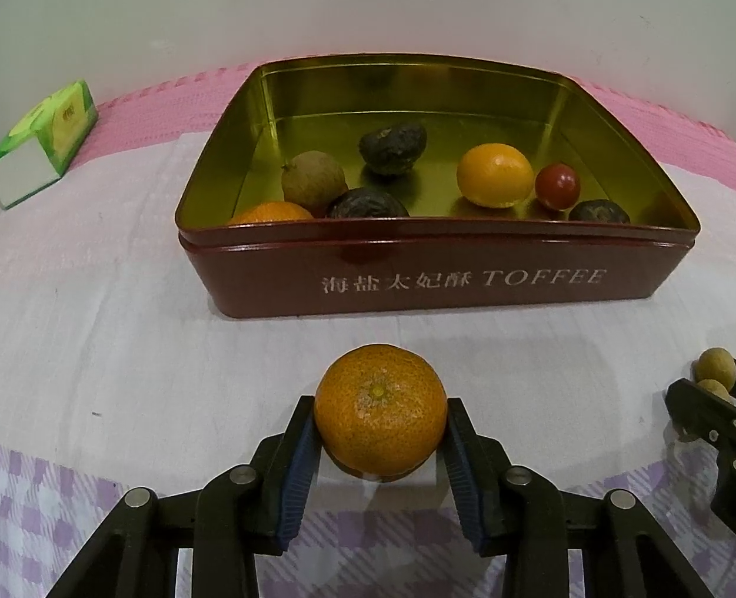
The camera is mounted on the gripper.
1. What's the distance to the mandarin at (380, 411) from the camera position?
94 millimetres
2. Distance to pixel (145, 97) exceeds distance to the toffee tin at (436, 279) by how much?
179 millimetres
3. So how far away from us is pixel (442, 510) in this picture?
107 millimetres
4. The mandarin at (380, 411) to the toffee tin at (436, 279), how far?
60 millimetres
